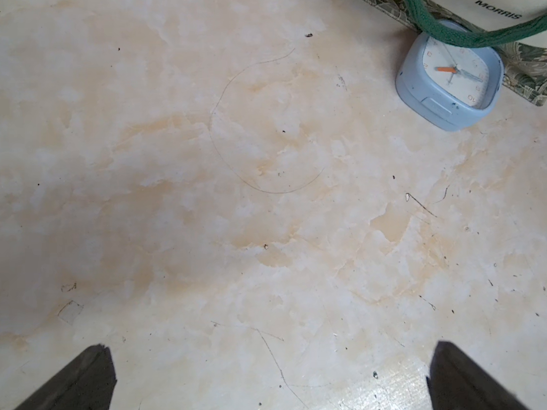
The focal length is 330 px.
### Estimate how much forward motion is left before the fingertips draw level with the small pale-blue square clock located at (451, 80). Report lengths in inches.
about 10.6 inches

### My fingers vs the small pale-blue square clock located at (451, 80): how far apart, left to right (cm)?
18.2 centimeters to the right

